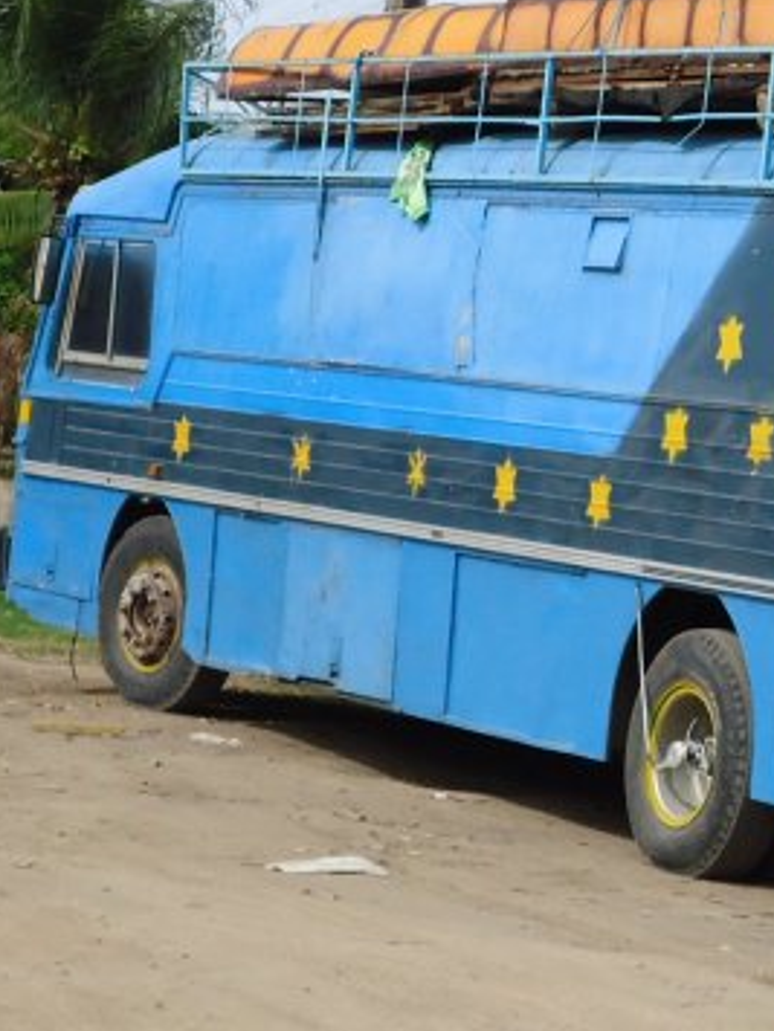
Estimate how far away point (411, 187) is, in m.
14.45
